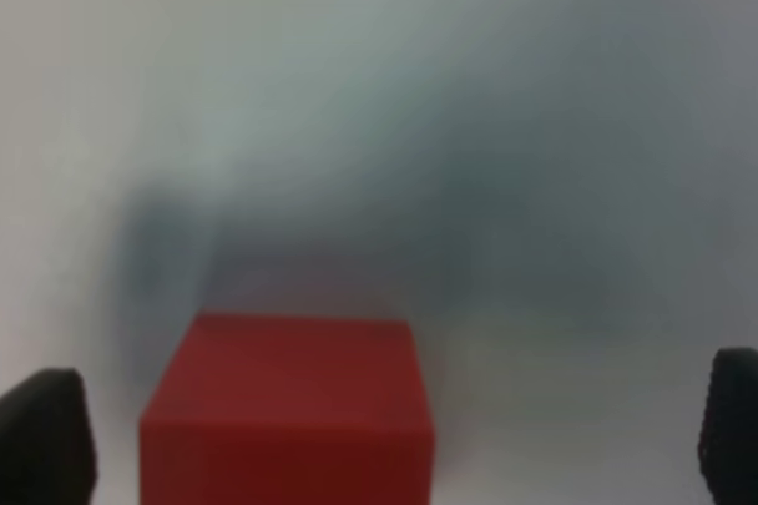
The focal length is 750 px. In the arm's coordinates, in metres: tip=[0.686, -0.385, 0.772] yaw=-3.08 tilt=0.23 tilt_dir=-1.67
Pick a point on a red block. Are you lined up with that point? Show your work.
Red block: pixel (274, 410)
Where the gripper would land: (387, 403)
Error right in the image ≈ -0.017 m
Error up in the image ≈ 0.006 m
Image right, in the arm's axes = (cos(yaw), sin(yaw)) = (cos(-3.08), sin(-3.08)) = (-0.998, -0.062)
Image up, in the arm's axes = (-sin(yaw), cos(yaw)) = (0.062, -0.998)
Move = error right · image right + error up · image up = -0.017 · (-0.998, -0.062) + 0.006 · (0.062, -0.998) = (0.017, -0.005) m
Target = tip + move = (0.686, -0.385) + (0.017, -0.005) = (0.703, -0.390) m
Distance to move = √(0.017² + (-0.005)²) = 0.018 m
Lined up (within 0.02 m)? 0.018 < 0.02, so yes
